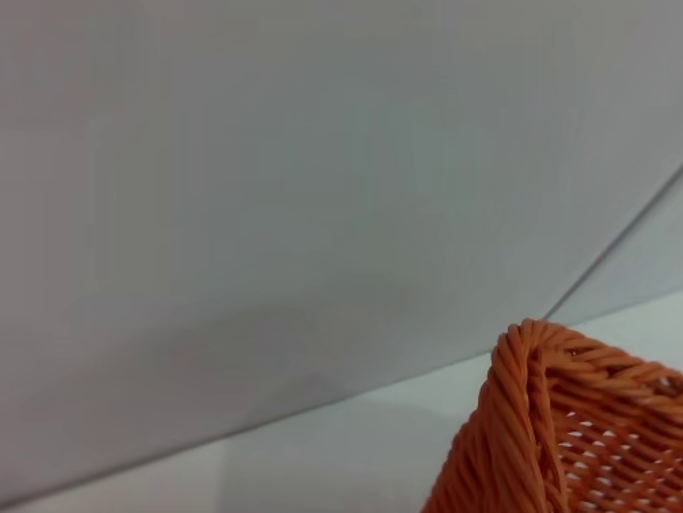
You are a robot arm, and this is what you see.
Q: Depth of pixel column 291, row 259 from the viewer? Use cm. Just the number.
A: 25.9
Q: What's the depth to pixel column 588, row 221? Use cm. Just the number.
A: 35.1
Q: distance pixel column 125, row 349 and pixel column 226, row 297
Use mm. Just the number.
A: 34
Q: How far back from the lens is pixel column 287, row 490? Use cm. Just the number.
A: 33.6
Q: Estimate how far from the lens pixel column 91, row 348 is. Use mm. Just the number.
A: 243
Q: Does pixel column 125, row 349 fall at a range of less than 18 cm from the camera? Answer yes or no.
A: no
